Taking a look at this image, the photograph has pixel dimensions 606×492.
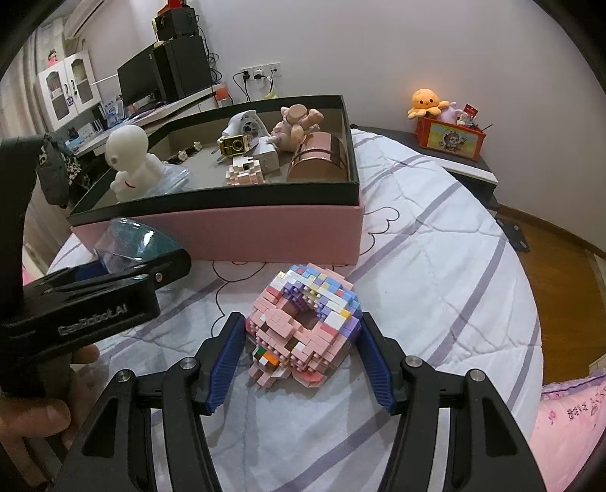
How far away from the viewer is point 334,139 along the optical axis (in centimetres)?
17.7

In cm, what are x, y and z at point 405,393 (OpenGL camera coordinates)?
(3.5, -4.4, -6.2)

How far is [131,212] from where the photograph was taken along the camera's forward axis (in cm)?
13.2

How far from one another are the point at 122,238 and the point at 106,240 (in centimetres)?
2.0

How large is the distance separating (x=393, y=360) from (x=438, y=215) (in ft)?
0.459

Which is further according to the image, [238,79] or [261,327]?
[238,79]

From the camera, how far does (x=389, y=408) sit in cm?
6.2

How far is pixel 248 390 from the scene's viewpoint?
103 mm

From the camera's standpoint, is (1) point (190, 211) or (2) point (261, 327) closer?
(2) point (261, 327)

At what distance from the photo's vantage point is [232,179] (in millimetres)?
159

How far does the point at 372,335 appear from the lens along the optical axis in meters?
0.093

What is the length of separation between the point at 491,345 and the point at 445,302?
0.136ft

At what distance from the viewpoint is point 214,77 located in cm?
102.1

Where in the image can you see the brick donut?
(303,321)

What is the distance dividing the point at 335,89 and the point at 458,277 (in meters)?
1.251

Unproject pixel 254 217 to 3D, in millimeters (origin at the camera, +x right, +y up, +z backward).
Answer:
(-24, 23, -125)

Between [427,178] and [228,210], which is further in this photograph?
[427,178]

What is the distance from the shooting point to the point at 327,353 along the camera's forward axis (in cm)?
9.1
